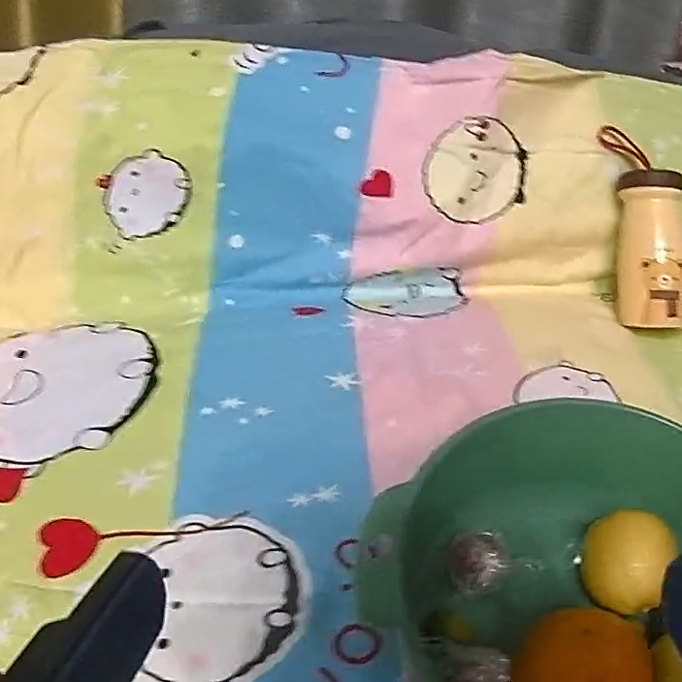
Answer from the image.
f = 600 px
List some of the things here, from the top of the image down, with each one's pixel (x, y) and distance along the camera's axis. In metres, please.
- yellow lemon: [626, 554]; 0.281 m
- plastic-wrapped fruit: [477, 562]; 0.293 m

